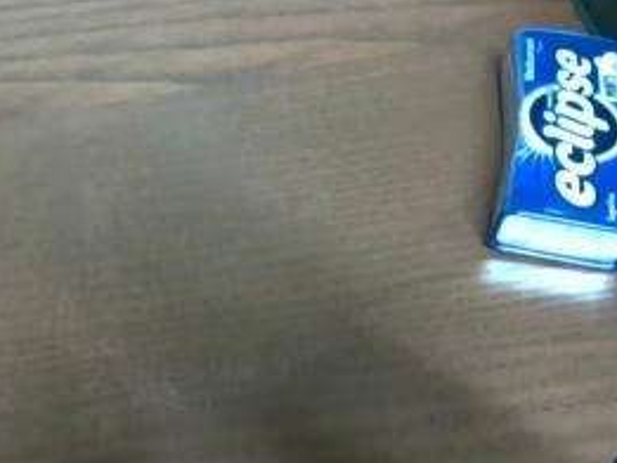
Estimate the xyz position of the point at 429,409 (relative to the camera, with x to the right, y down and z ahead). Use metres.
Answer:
(0.031, 0.047, 0.207)

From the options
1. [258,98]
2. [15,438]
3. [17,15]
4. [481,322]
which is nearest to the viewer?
[15,438]

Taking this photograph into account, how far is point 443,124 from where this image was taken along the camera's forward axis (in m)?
0.27

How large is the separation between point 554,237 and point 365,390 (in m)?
0.07

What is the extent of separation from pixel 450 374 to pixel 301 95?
4.51 inches

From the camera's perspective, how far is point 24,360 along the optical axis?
0.705 ft

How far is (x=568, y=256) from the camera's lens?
0.23m

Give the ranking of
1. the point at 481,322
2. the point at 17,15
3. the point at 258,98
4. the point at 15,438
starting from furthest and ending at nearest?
1. the point at 17,15
2. the point at 258,98
3. the point at 481,322
4. the point at 15,438

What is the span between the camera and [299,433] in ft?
0.67

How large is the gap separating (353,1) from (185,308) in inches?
5.90

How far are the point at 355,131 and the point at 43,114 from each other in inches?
4.43

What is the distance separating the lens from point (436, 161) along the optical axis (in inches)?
10.11

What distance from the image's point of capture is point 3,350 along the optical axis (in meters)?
0.22

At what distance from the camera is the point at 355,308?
0.23m

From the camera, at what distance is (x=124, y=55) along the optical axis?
28.8 centimetres

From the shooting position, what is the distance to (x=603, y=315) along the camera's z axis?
0.22 metres

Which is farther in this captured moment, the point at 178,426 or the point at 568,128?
the point at 568,128

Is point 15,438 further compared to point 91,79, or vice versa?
point 91,79

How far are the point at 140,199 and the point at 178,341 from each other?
0.05 m

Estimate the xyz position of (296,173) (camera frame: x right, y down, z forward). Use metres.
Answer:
(-0.004, -0.019, 0.254)

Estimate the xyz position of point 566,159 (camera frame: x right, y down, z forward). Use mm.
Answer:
(73, -21, 225)
